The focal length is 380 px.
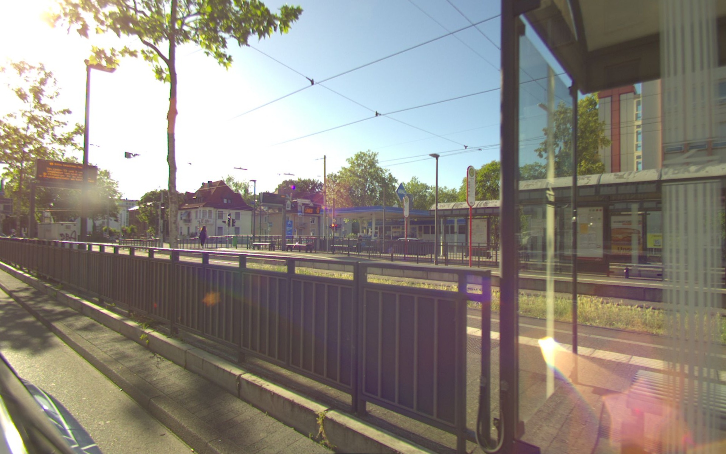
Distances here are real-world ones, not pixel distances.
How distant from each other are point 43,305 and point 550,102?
29.6 feet

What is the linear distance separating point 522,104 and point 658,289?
9489 mm

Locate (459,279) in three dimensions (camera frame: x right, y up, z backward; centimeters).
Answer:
(331, -168, -1217)

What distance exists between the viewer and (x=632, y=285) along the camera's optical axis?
360 inches

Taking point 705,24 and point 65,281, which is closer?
point 705,24

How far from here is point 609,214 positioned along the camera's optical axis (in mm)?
11998

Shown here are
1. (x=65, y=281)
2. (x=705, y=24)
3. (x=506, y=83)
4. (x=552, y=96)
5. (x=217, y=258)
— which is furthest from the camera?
(x=217, y=258)

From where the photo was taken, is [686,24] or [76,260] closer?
[686,24]

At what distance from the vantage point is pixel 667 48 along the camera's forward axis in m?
1.46

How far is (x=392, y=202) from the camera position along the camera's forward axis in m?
76.3

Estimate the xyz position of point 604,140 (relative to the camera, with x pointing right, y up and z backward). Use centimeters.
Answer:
(2512, 849, -3844)

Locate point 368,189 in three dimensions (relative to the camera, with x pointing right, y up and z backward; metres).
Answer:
(2.07, 6.45, -69.75)

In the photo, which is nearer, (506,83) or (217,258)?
(506,83)

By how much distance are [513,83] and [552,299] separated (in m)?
8.75

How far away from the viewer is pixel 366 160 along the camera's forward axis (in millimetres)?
74543

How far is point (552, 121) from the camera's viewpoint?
245cm

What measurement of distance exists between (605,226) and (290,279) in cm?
1036

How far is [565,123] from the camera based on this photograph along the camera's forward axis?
8.04 ft

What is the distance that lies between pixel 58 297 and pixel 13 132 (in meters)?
10.7

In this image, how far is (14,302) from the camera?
26.2 feet

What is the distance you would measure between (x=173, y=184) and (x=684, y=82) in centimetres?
539

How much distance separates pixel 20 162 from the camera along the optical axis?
14290mm

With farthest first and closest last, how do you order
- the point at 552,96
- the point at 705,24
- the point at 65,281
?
the point at 65,281 → the point at 552,96 → the point at 705,24
